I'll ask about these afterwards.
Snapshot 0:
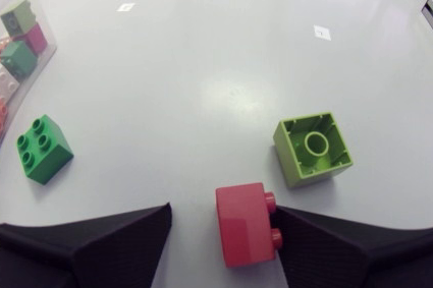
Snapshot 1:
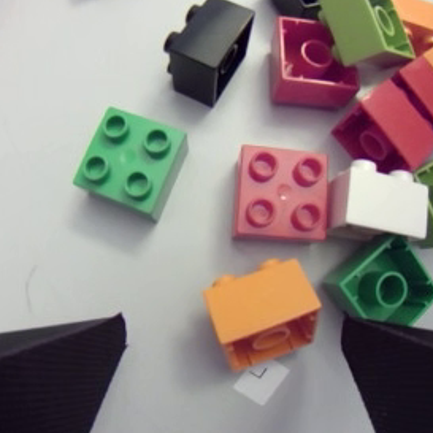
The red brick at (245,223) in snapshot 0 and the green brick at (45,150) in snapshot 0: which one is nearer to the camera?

The red brick

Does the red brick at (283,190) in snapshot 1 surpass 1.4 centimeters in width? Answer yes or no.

Yes

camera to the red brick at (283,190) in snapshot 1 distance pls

12.0 centimeters

